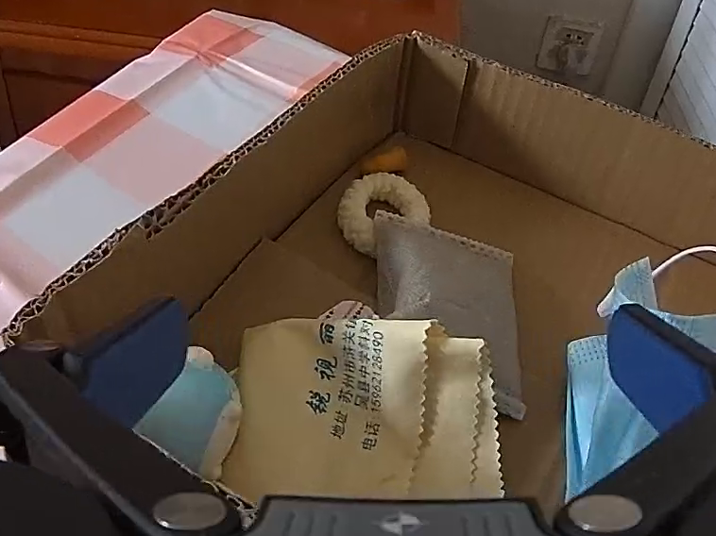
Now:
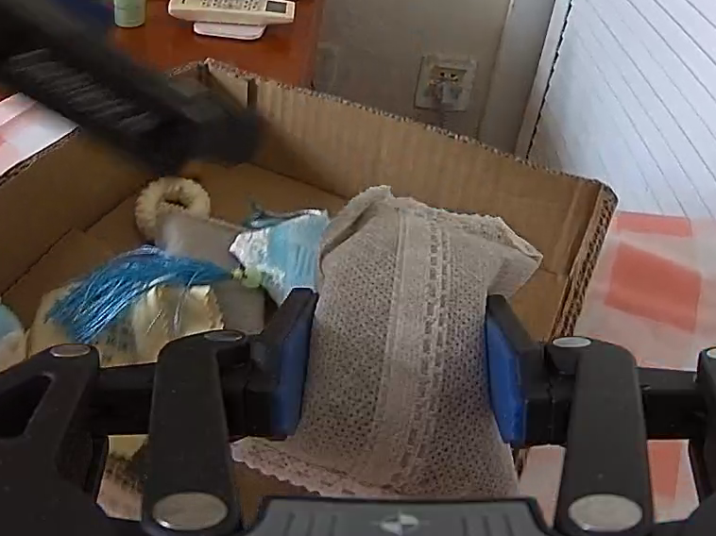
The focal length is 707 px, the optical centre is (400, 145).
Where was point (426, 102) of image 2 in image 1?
[549, 64]
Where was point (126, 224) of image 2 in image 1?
[326, 231]
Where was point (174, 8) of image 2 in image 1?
out of view
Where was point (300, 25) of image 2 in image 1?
out of view
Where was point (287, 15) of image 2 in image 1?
out of view
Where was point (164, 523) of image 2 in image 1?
on the gripper
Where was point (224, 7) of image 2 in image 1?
out of view
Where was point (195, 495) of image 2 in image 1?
on the gripper
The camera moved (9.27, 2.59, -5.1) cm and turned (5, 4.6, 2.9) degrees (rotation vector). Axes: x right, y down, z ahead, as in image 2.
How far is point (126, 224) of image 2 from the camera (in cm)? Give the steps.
Match in image 1: (326, 231)
Lens distortion: too large to triangulate
Depth by eye: about 36.3 cm
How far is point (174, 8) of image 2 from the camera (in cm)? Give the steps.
Match in image 1: out of view, so can't triangulate
Depth by eye: about 71.0 cm
